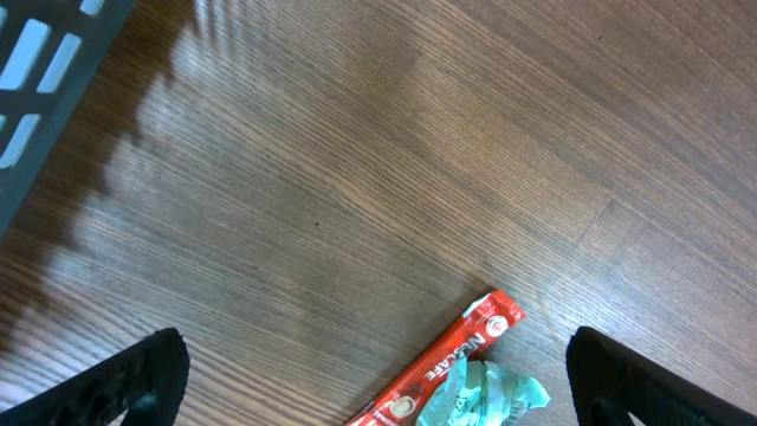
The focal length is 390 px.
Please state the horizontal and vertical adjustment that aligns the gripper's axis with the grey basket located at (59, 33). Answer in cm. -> 11.9 centimetres to the left, 7.0 centimetres up.
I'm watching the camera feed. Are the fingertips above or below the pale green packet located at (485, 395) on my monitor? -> Above.
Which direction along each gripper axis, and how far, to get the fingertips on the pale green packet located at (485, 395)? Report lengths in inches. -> 2.5 inches to the right, 4.8 inches down, 3.3 inches forward.
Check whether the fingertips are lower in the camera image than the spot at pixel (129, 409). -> No.
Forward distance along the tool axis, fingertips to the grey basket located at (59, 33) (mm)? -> 86 millimetres.
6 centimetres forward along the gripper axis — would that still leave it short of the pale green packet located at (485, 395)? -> Yes.
